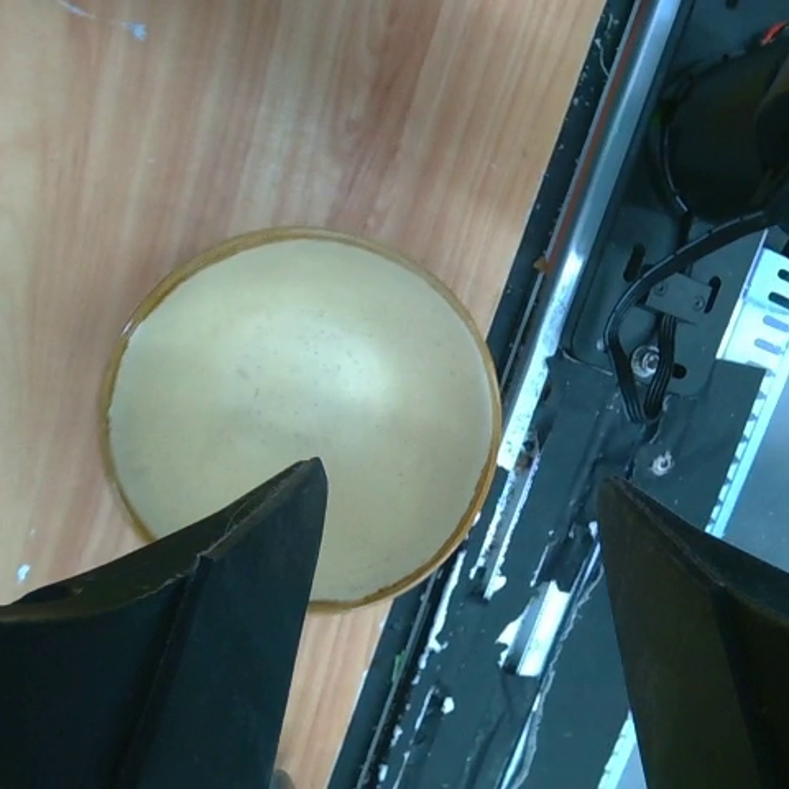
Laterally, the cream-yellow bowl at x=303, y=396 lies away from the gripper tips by 4.6 cm to the left.
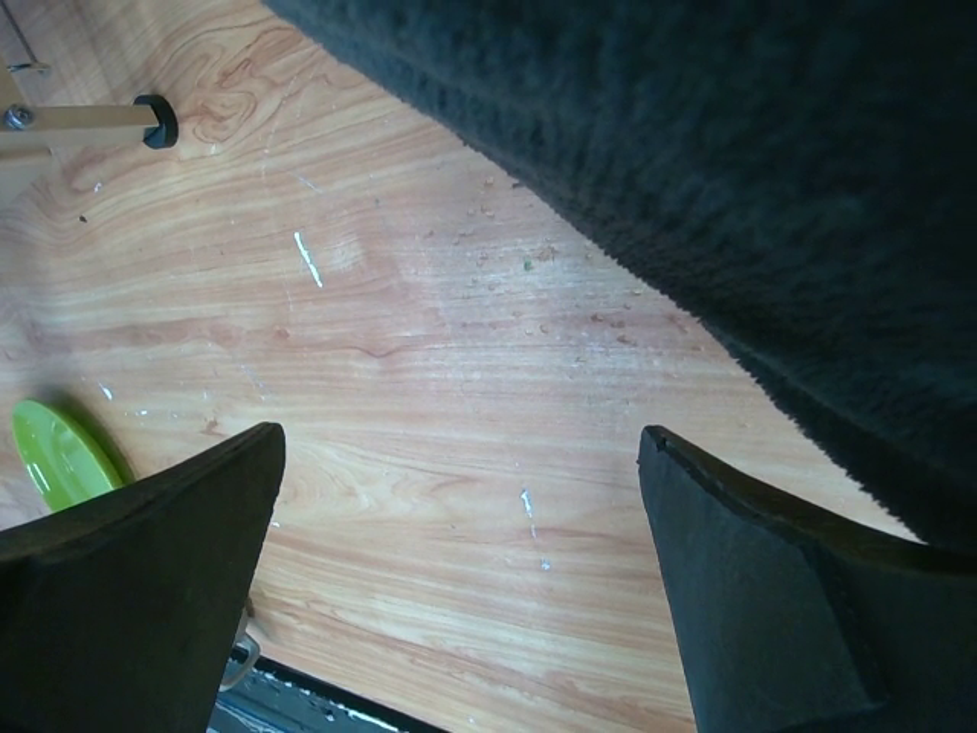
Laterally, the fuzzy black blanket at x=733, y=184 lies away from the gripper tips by 3.1 cm to the right.
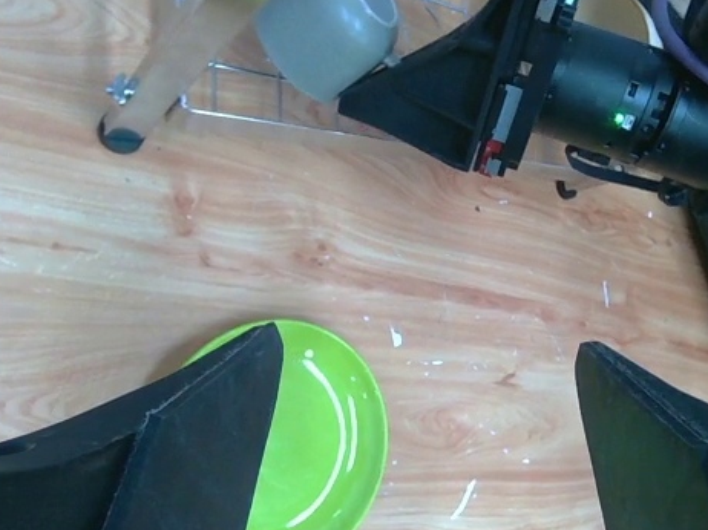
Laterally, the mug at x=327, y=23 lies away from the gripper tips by 5.2 cm to the left.
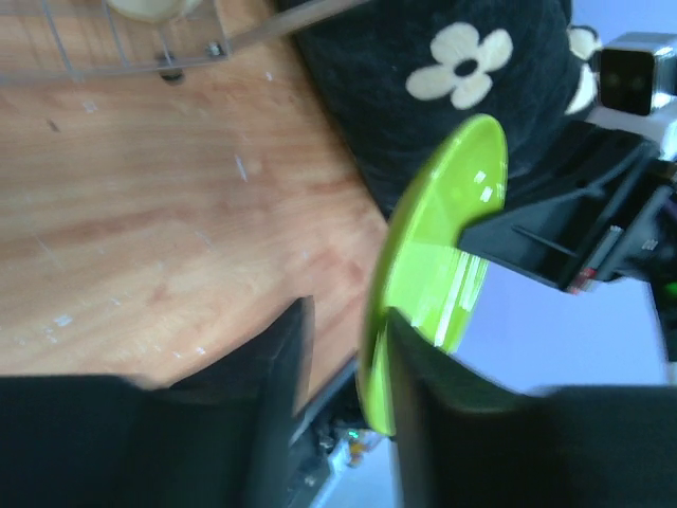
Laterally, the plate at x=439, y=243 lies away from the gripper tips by 4.9 cm to the right.
